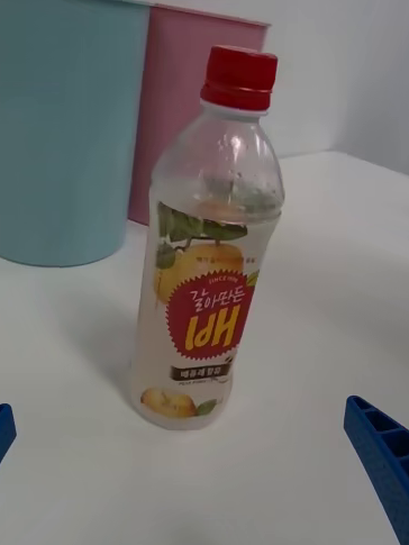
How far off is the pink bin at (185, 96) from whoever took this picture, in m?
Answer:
0.444 m
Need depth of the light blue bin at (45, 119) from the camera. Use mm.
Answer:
343 mm
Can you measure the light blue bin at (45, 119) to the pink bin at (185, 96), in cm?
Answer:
15.7 cm
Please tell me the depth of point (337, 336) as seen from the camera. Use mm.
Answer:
390 mm
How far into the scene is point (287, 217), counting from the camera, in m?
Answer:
0.624 m
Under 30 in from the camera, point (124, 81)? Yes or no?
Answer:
Yes
